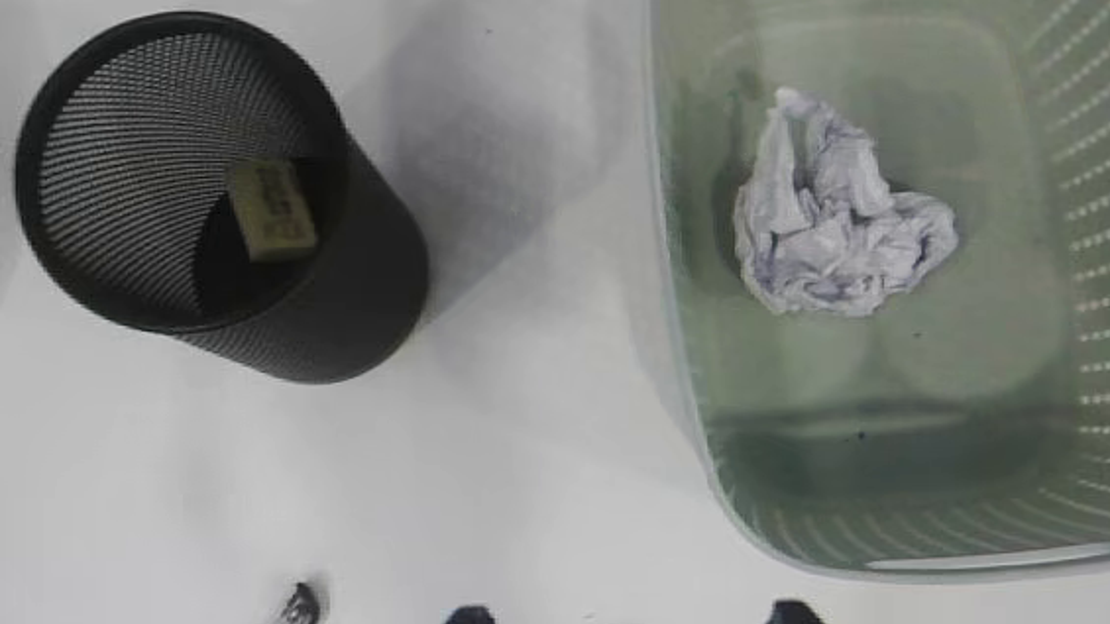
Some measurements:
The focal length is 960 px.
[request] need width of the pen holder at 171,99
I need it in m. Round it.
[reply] ~0.08 metres
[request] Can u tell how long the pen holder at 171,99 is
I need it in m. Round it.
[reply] ~0.12 metres
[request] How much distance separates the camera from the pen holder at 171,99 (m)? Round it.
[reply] ~0.27 metres
